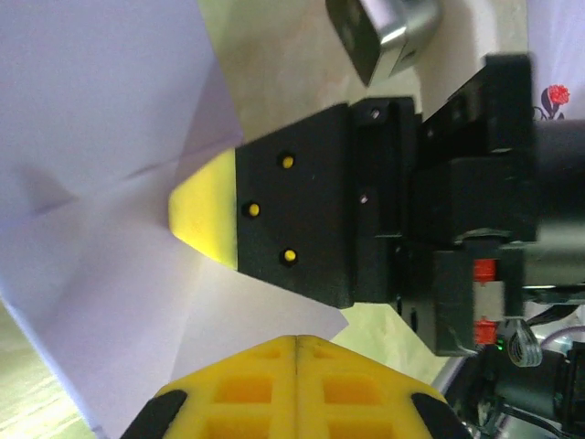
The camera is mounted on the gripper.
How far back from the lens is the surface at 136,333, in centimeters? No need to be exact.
~12 centimeters
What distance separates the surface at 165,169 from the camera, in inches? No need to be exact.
~5 inches
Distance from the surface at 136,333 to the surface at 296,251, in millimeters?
~67 millimeters
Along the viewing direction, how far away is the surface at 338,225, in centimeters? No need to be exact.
~10 centimeters
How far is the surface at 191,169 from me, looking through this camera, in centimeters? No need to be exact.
~14 centimeters
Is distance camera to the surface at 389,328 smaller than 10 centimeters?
No
